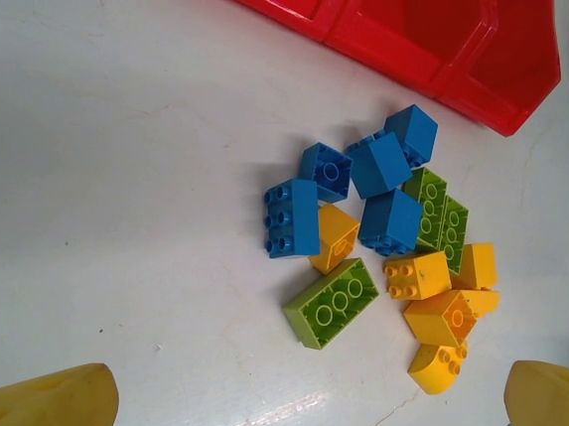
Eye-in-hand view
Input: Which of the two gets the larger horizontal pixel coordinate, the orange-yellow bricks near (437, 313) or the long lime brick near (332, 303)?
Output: The orange-yellow bricks.
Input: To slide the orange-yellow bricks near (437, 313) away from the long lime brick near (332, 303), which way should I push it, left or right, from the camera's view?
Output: Right.
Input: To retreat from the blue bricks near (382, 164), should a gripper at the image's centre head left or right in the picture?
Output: Left.
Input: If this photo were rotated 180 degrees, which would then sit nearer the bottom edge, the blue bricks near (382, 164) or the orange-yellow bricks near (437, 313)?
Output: The blue bricks.
